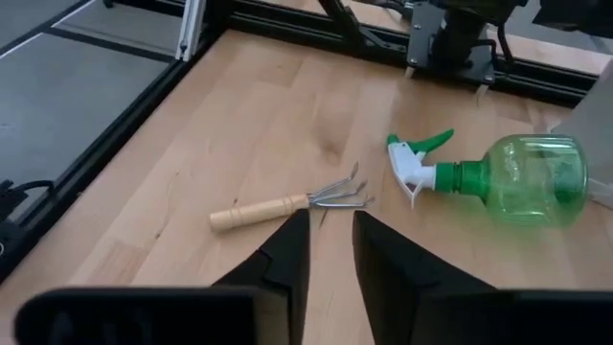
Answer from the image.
Copying the photo's arrangement of the spray bottle @ x=527, y=180 and the wooden tool handle onto a shelf, which side would the wooden tool handle occupy, right or left? Answer: left
In the camera's view, which way would the spray bottle @ x=527, y=180 need to slide to line up with the wooden tool handle: left or right? Answer: left
